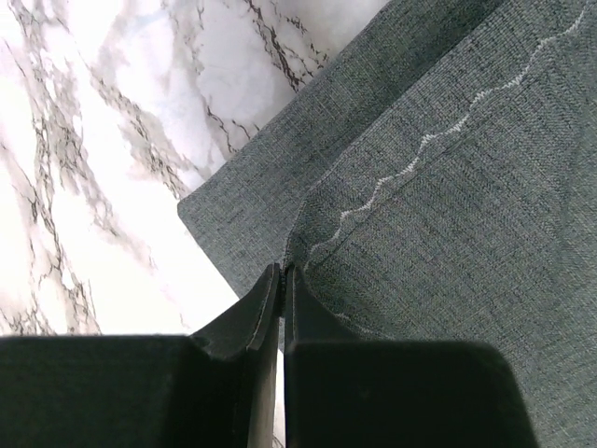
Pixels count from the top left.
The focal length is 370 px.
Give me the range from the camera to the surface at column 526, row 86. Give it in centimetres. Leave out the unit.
13.8
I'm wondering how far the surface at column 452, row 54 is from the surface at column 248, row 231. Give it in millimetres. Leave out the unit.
121
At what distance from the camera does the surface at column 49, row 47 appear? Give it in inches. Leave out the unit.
8.9
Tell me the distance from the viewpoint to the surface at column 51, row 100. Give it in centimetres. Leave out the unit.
23.2
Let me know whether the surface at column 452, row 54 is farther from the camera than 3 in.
yep
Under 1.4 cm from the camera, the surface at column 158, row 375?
nope
